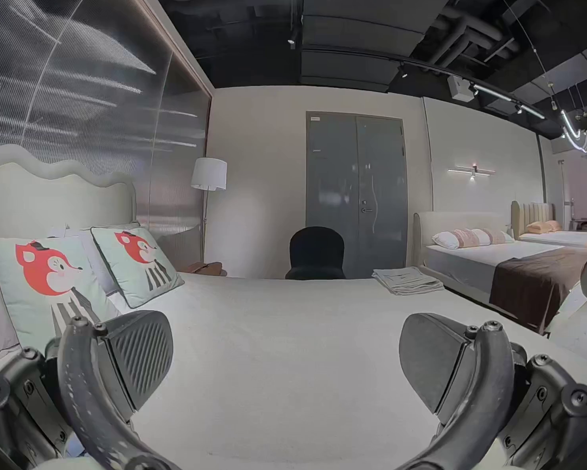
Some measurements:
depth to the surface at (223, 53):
263.8 centimeters
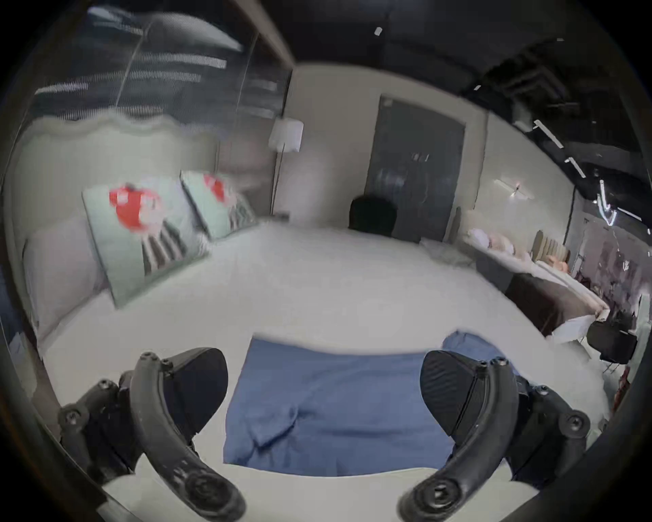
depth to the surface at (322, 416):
23.5 centimeters
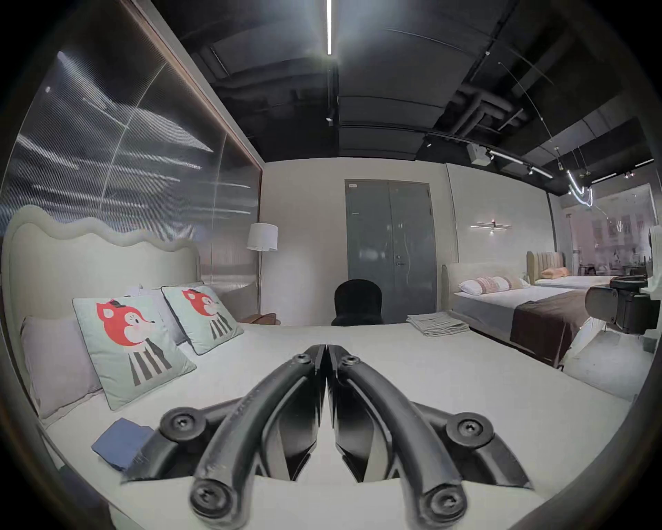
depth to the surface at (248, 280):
250.6 centimeters
